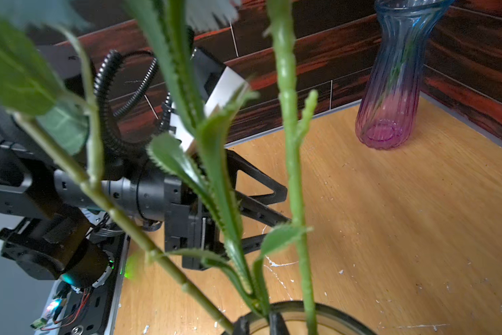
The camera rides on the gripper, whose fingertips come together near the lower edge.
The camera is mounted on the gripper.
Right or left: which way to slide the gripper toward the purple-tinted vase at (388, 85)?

right

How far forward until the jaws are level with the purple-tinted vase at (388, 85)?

368 mm

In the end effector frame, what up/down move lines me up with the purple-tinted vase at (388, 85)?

76 mm up

